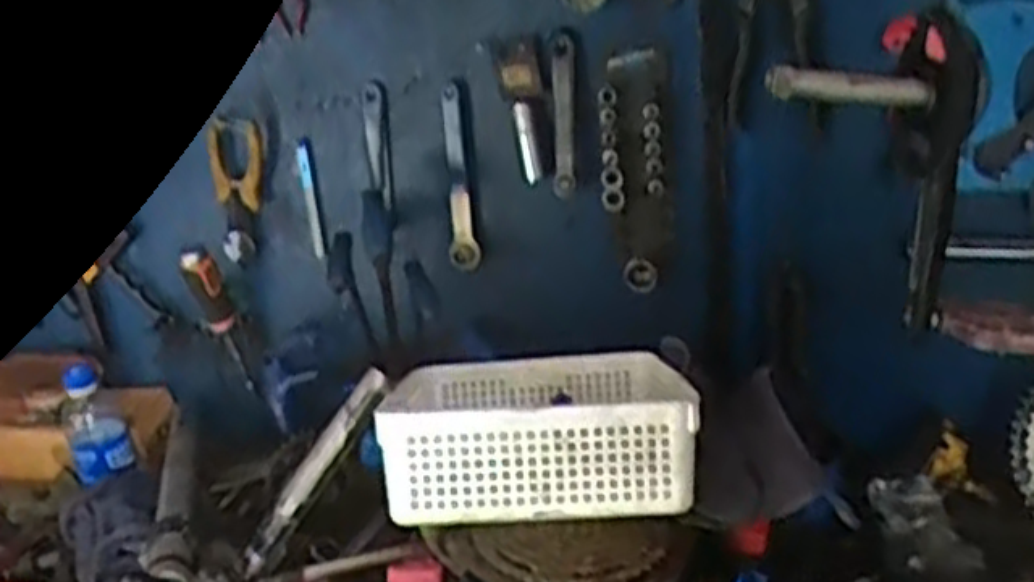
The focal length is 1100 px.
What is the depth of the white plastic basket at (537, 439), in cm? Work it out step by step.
Opposite edges: (376, 439), (700, 425)
Real size parallel to the image plane ≈ 28.9 cm
Size in pixels = √((700 - 376)² + (439 - 425)²) = 324 px
Distance from the camera = focal length × real size / size in pixels = 1100 × 28.9 / 324 = 98.1 cm
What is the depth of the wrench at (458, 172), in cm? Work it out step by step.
Opposite edges: (456, 81), (465, 272)
Real size parallel to the image plane ≈ 20.3 cm
Size in pixels = √((465 - 456)² + (272 - 81)²) = 191 px
Distance from the camera = focal length × real size / size in pixels = 1100 × 20.3 / 191 = 116.9 cm
